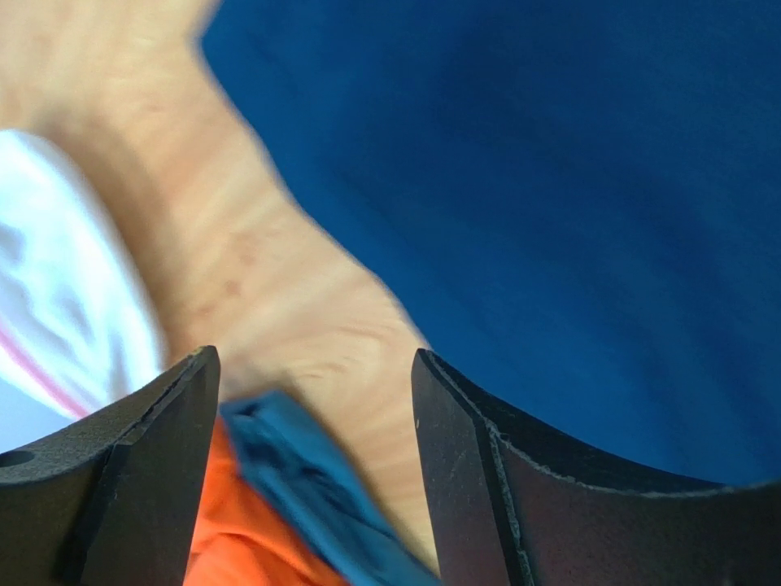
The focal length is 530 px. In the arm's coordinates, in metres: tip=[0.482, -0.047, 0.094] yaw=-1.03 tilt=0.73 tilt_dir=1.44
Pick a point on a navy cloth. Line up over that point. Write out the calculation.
Navy cloth: pixel (298, 470)
Where the gripper would land: (434, 273)
Offset right in the picture ≈ -0.055 m
Offset up in the picture ≈ -0.119 m
Picture right, in the arm's axes = (cos(yaw), sin(yaw)) = (cos(-1.03), sin(-1.03)) = (0.515, -0.857)
Picture up, in the arm's axes = (-sin(yaw), cos(yaw)) = (0.857, 0.515)
Move = offset right * picture right + offset up * picture up = -0.055 * (0.515, -0.857) + (-0.119) * (0.857, 0.515) = (-0.130, -0.014) m
New position = tip + move = (0.482, -0.047) + (-0.130, -0.014) = (0.352, -0.061) m
Length of the move = sqrt((-0.130)^2 + (-0.014)^2) = 0.131 m
Already lined up (within 0.02 m)? 0.131 >= 0.02, so no
